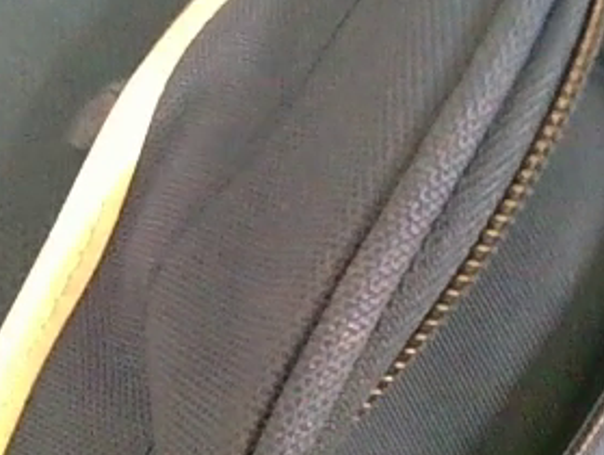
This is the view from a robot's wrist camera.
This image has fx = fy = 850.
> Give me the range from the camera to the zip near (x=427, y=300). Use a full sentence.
Seen from the camera, the zip near (x=427, y=300) lies at a depth of 8.7 cm.
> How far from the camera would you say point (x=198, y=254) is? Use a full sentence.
Looking through the camera, point (x=198, y=254) is about 10.5 cm away.
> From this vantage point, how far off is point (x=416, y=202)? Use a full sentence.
Along the camera's viewing axis, point (x=416, y=202) is 8.7 cm out.
